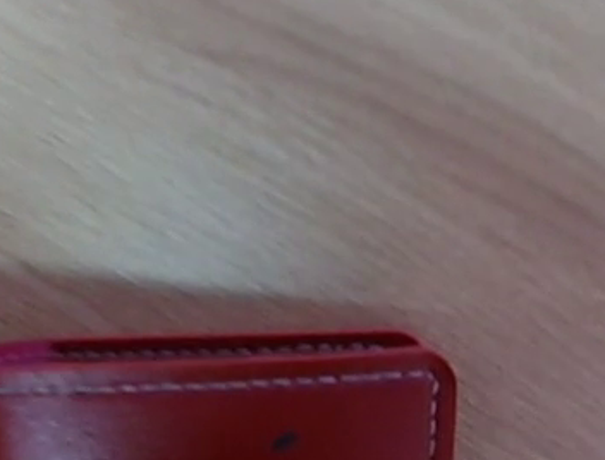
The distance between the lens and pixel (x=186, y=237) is 108 mm.
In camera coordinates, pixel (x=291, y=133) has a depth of 105 mm.
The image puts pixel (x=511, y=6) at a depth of 100 mm.
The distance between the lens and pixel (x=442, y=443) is 95 mm.
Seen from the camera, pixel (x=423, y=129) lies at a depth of 103 mm.
